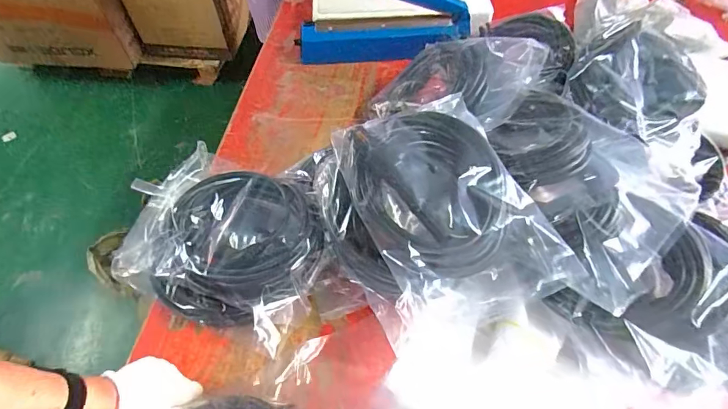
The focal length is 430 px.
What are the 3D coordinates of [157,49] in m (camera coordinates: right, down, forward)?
(-0.908, -0.681, 1.848)

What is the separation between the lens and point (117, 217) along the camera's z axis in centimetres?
170.5

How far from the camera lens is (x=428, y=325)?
27.86 inches

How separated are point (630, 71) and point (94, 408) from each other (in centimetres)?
97.8

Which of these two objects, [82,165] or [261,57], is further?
[82,165]

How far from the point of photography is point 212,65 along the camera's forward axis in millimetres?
1935

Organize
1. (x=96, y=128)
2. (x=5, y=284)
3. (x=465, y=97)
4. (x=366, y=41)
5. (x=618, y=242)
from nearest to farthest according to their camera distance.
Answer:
(x=618, y=242) → (x=465, y=97) → (x=366, y=41) → (x=5, y=284) → (x=96, y=128)

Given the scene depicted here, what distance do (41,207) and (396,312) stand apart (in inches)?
69.93

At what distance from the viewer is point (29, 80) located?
6.281ft

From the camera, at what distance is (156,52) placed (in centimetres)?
184.5

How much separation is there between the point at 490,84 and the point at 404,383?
54.4cm

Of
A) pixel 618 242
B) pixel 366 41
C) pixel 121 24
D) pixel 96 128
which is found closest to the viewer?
pixel 618 242

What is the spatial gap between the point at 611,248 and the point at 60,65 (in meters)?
2.24

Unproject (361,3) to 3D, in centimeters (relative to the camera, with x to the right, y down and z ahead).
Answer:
(-0.6, -45.7, 97.9)

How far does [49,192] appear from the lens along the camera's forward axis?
1.76 meters

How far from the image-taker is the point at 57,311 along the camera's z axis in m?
1.43

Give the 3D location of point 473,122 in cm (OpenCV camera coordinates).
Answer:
(18.0, -13.5, 71.9)

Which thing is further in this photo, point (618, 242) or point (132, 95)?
point (132, 95)

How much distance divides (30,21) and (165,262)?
1.64 metres

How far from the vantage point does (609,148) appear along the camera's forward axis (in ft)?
2.18

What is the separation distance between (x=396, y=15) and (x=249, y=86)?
15.08 inches

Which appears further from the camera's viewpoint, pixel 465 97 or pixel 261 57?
pixel 261 57

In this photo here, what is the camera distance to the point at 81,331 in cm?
139.5
